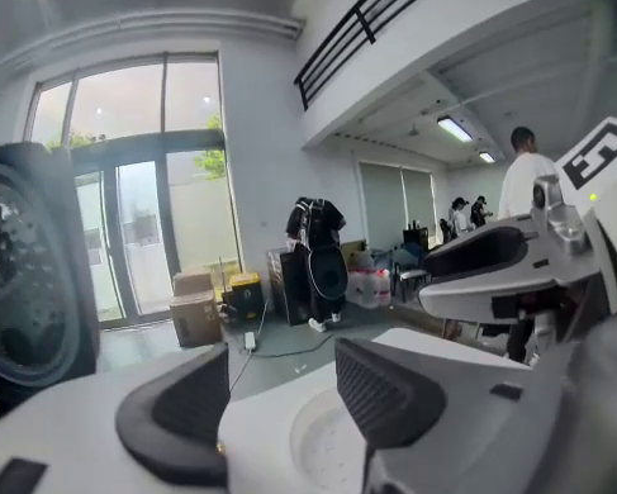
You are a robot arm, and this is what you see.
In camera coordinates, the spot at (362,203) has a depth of 3.55 metres.
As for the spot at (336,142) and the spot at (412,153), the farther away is the spot at (412,153).
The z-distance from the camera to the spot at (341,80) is 1.82 metres.
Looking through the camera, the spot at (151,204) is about 2.11 metres away.
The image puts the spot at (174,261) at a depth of 2.30 metres.
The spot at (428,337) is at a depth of 0.49 metres.
